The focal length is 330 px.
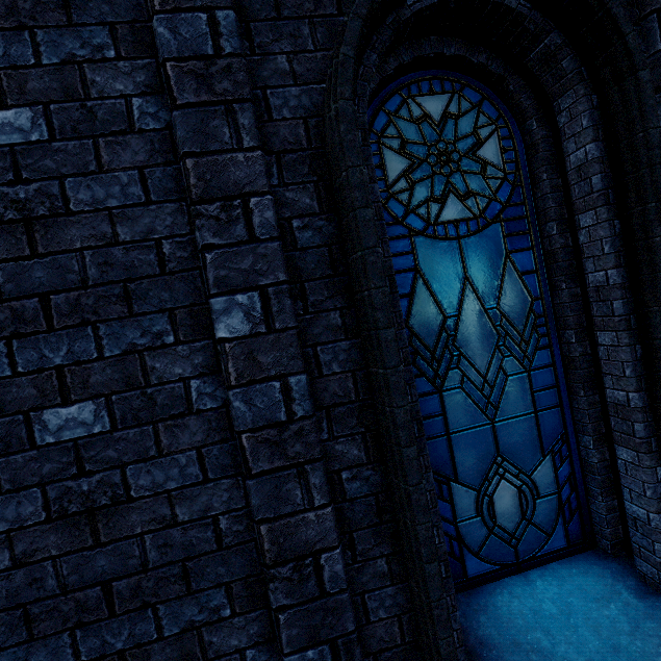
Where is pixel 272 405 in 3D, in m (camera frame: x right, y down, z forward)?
(-0.31, 0.40, 1.76)

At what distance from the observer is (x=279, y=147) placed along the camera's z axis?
1.84m

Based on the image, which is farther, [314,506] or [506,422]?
[506,422]

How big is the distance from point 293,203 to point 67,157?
1151 millimetres

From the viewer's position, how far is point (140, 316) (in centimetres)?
174

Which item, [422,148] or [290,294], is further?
[422,148]

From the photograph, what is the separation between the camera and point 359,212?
5.31 ft

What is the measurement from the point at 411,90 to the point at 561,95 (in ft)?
3.15

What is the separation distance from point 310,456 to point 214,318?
895mm

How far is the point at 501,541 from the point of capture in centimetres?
246

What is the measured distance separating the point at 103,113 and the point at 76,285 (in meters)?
0.89

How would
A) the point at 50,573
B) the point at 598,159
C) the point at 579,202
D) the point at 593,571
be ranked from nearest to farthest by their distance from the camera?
the point at 50,573 < the point at 598,159 < the point at 579,202 < the point at 593,571

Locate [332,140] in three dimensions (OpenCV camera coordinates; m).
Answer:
(0.01, -0.97, 1.70)

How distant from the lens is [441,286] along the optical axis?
94.4 inches

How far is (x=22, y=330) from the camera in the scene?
166cm

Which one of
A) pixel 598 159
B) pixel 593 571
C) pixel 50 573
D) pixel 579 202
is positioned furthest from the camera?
pixel 593 571

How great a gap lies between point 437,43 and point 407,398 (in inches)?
94.8

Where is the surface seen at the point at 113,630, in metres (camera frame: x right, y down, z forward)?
(-1.11, 1.54, 1.71)

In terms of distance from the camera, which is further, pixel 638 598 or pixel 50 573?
pixel 638 598

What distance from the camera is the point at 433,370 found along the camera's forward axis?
2387mm

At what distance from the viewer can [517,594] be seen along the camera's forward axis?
91.6 inches

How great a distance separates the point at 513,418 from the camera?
2474mm

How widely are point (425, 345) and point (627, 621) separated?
81.8 inches
